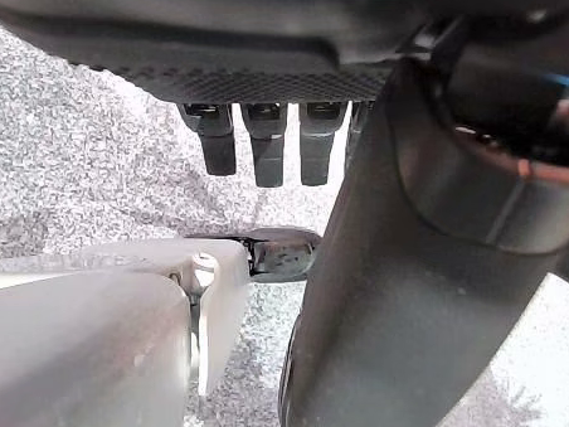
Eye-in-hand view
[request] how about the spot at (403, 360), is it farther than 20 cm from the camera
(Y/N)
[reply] N.
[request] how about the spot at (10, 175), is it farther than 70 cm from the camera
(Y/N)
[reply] N.
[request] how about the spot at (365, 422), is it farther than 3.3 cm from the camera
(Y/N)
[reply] Y.
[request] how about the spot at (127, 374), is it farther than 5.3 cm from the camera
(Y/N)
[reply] Y.
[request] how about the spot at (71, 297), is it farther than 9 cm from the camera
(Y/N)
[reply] Y.
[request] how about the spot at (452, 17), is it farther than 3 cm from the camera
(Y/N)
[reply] Y.
